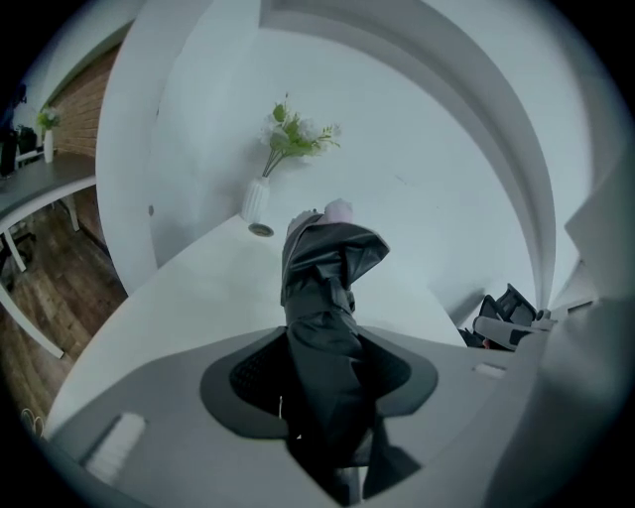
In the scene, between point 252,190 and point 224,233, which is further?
point 252,190

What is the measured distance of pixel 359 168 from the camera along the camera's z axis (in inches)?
14.58

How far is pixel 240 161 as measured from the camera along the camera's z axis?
355 mm

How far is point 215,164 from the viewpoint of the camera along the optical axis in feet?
1.157

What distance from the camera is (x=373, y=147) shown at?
1.115 feet

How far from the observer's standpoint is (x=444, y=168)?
347 millimetres

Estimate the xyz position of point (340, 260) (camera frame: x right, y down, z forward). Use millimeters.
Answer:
(17, 5, 109)

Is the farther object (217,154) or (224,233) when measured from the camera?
(217,154)

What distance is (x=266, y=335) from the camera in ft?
0.284

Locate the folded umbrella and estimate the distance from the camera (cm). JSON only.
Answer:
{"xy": [322, 299], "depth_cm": 10.1}

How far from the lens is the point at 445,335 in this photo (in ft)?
1.096

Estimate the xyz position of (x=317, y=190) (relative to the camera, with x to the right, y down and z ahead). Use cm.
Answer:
(0.1, -17.5, 40.2)

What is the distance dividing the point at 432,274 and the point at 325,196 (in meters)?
0.550

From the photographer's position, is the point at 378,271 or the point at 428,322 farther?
the point at 378,271

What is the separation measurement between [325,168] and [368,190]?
137 mm

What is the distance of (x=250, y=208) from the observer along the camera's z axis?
1.182 feet

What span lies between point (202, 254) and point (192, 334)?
147 mm

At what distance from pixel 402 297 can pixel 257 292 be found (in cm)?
40.6
